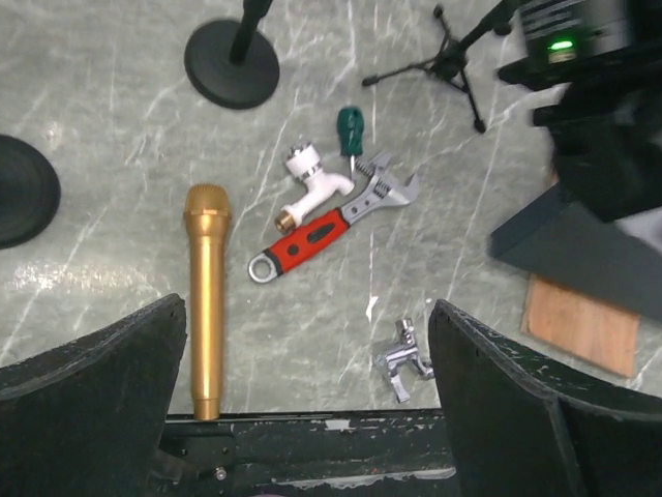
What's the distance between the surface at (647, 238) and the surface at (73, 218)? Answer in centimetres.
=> The distance is about 47 centimetres.
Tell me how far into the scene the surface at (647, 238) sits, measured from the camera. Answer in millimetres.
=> 252 millimetres.
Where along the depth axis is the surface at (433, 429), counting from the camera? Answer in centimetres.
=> Its depth is about 55 centimetres.
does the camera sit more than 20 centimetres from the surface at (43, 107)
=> yes
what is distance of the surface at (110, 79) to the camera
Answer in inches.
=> Somewhere near 19 inches.
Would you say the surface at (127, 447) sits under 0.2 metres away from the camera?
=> yes
